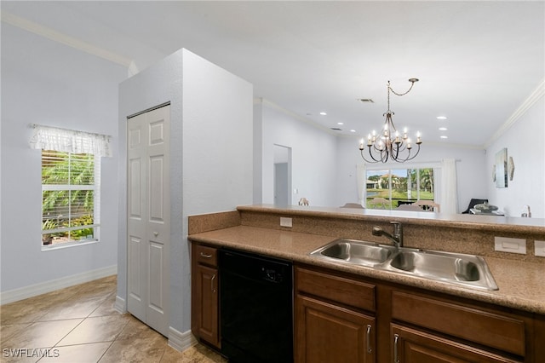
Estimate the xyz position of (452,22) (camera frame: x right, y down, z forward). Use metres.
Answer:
(1.39, -1.22, 1.94)

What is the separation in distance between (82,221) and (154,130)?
2375 millimetres

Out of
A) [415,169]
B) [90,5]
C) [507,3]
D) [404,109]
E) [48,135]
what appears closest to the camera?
[507,3]

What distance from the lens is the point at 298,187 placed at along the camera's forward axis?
249 inches

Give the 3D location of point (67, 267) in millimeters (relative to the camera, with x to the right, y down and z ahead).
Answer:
(-2684, 1133, 3309)

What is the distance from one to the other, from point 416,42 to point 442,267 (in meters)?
1.95

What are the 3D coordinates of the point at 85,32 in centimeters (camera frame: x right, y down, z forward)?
(-219, -174, 296)

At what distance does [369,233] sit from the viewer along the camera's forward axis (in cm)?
186

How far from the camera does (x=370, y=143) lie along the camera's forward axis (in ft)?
12.0

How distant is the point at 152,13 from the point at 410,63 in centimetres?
266

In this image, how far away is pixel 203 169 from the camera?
2.16 meters

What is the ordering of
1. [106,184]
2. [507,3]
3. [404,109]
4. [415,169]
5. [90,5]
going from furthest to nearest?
[415,169], [404,109], [106,184], [90,5], [507,3]

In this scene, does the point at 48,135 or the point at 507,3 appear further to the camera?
the point at 48,135

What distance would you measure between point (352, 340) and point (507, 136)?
5301 mm

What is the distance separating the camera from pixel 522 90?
3021 mm

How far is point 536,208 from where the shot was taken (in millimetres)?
3158

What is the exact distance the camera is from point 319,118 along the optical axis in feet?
20.9

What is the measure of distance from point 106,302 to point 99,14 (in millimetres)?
3028

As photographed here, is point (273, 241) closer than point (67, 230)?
Yes

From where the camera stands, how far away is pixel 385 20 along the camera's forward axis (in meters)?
2.06

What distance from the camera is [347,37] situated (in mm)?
2395

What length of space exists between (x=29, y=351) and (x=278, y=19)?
3.42 metres

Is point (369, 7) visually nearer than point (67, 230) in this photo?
Yes
